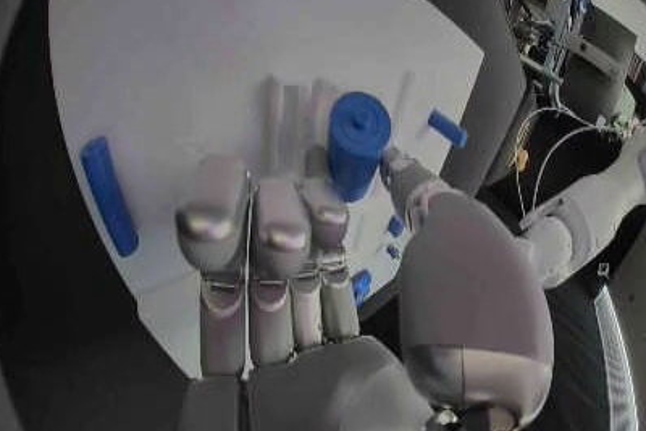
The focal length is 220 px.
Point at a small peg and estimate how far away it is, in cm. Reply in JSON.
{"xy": [446, 126], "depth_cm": 20.1}
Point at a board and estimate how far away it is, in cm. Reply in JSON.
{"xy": [188, 23], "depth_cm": 6.4}
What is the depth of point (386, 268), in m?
0.40
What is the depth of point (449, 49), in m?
0.18
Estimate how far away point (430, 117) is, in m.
0.21
